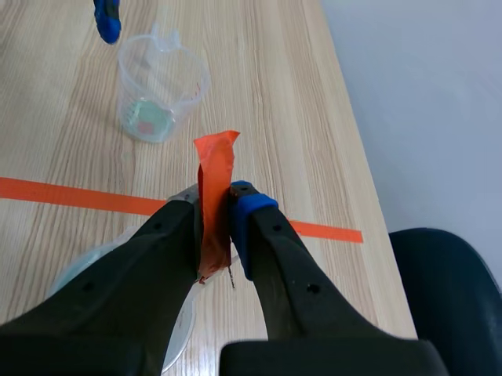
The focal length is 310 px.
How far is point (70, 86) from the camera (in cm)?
34.7
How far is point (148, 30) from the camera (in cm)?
44.8
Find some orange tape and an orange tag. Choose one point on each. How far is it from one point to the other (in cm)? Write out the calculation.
Orange tape: at (12, 188), depth ≈ 27.4 cm
Orange tag: at (215, 150), depth ≈ 11.0 cm
Gap in the image plane ≈ 20.6 cm
Depth gap = 27.4 - 11.0 = 16.4 cm
Total distance = √(gap in the image plane² + depth gap²) = √(20.6² + 16.4²) = 26.3 cm
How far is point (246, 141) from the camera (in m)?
0.44
